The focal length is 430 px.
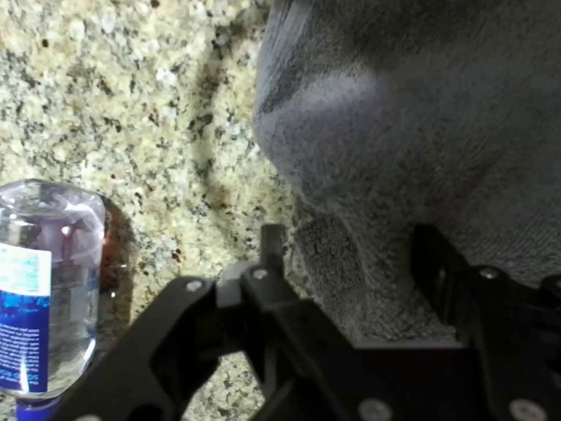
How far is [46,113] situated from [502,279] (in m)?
0.272

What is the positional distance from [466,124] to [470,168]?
17mm

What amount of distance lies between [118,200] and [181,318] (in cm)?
20.5

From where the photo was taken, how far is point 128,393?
0.264 ft

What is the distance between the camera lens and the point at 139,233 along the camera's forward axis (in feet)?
0.964

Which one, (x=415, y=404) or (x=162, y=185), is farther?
(x=162, y=185)

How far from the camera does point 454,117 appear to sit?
0.167 meters

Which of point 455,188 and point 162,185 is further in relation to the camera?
point 162,185

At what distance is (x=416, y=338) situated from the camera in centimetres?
18.2

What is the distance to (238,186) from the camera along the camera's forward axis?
27.3 centimetres

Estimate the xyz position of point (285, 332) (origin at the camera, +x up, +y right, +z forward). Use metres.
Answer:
(-0.026, 0.001, 0.092)

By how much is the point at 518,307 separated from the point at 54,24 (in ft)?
0.904

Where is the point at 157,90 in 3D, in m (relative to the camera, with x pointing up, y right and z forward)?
(0.072, -0.074, 0.257)

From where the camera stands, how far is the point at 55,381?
0.262 meters

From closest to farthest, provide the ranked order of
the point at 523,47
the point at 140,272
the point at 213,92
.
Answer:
the point at 523,47 → the point at 213,92 → the point at 140,272

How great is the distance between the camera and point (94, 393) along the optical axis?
0.080 m

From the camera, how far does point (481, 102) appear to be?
0.166m

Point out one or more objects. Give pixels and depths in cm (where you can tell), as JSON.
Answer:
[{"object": "clear bottle", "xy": [35, 292]}, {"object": "grey cloth", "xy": [452, 128], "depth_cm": 16.7}, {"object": "speckled counter", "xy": [158, 117], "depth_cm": 26.3}]
